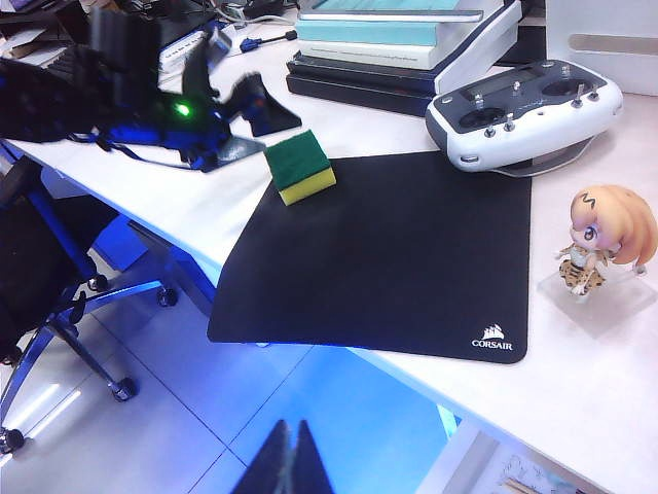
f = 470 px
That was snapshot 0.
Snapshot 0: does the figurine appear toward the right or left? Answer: right
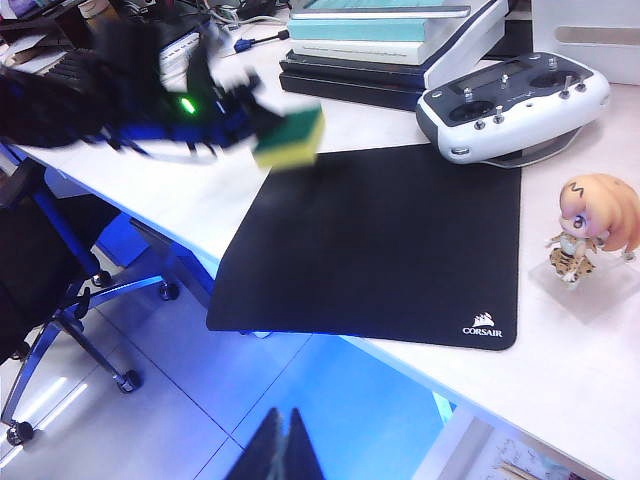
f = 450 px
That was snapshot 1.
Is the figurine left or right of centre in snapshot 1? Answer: right
